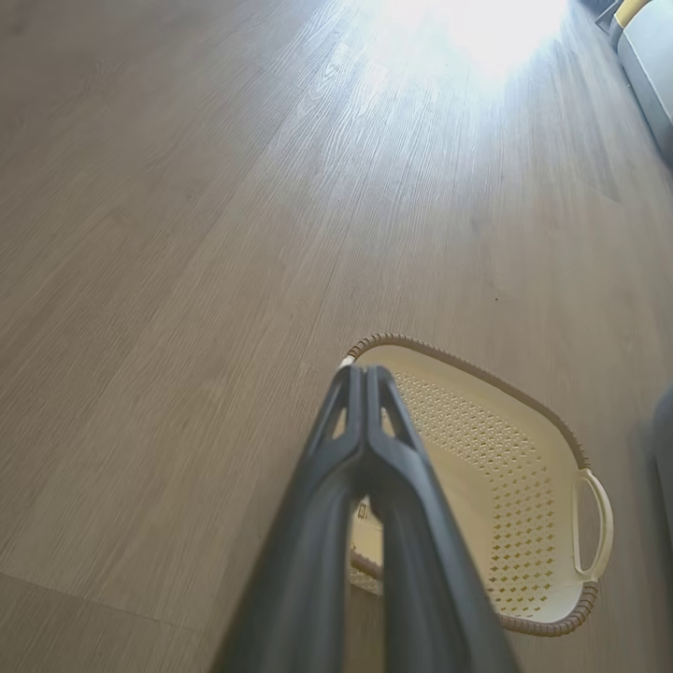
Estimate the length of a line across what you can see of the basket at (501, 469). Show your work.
Real size ≈ 28.5 cm
Opposite edges: (425, 344), (588, 613)
Size in the image = sqrt((588 - 425)^2 + (613 - 344)^2) = 315 px
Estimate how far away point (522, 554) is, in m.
0.499
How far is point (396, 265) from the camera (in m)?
0.772
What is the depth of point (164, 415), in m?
0.494
